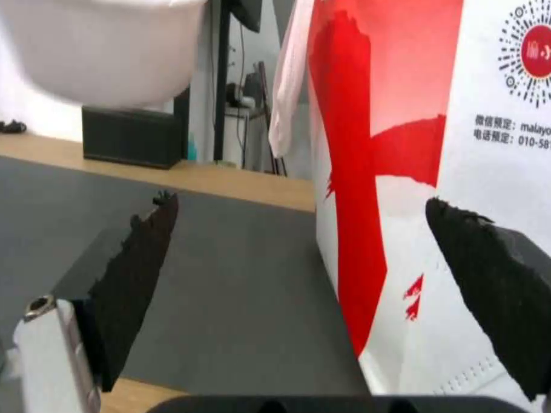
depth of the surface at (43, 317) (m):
0.071
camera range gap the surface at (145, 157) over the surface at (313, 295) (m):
0.360
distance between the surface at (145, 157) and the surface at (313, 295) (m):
0.536
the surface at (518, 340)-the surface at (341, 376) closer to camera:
surface at (518, 340)
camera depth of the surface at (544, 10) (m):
0.162
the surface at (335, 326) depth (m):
0.312
